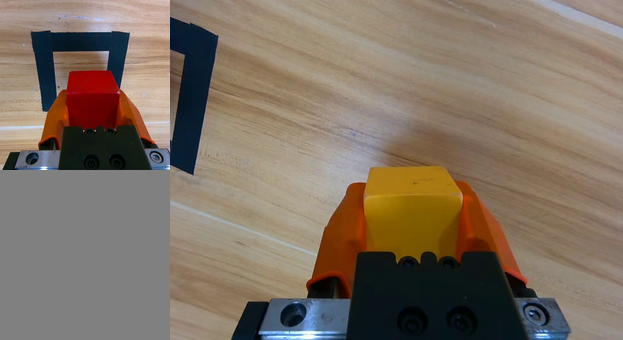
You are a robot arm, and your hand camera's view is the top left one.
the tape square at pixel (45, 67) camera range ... 16cm.
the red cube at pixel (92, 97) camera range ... 11cm.
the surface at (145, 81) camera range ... 18cm.
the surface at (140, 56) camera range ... 16cm.
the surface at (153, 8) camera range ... 14cm.
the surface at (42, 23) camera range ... 14cm.
